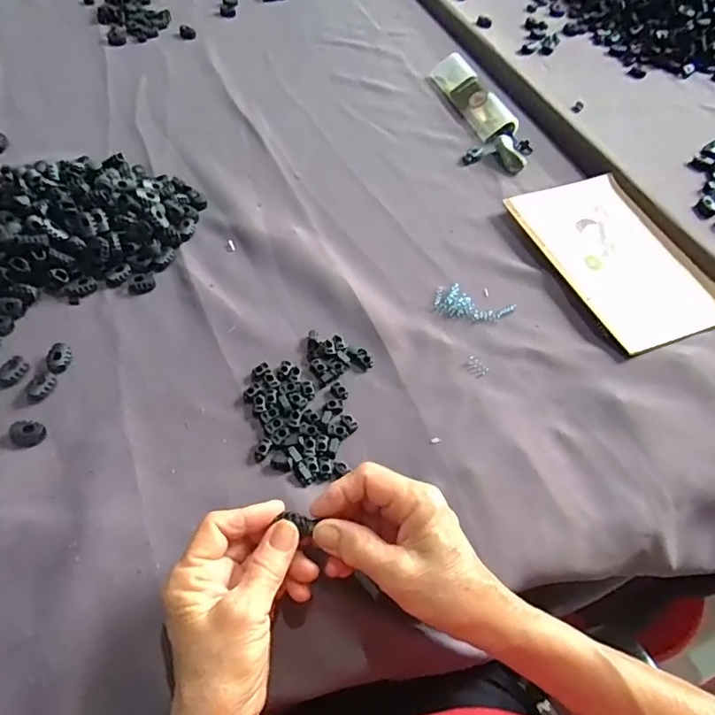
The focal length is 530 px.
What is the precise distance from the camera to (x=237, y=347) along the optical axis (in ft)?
1.430

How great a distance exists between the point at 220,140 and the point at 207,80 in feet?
0.417

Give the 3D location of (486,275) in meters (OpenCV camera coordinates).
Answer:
(0.125, -0.080, 0.516)

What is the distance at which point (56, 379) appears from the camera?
1.331 ft

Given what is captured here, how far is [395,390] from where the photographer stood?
42.7cm

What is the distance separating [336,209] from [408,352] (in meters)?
0.191

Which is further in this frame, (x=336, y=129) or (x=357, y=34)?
(x=357, y=34)

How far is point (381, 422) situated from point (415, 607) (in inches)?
5.95

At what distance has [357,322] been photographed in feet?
1.504

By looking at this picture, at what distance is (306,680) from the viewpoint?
0.310m

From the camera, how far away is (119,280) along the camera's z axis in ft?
1.527

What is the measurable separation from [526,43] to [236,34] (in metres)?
0.409

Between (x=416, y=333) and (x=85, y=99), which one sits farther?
(x=85, y=99)

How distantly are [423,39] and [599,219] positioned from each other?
16.32 inches

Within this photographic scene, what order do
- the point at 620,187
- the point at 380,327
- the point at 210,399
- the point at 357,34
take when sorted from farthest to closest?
the point at 357,34 > the point at 620,187 > the point at 380,327 > the point at 210,399

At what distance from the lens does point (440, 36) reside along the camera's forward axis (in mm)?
777

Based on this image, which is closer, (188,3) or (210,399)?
(210,399)

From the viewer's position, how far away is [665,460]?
0.414 metres

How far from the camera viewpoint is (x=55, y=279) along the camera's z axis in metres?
0.446

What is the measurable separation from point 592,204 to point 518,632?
0.453 meters

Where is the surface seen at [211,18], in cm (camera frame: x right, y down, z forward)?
(-20.7, -48.4, 75.4)

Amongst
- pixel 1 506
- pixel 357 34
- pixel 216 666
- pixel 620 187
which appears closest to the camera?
pixel 216 666

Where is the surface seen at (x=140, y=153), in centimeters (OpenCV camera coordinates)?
(-23.4, -22.0, 57.0)
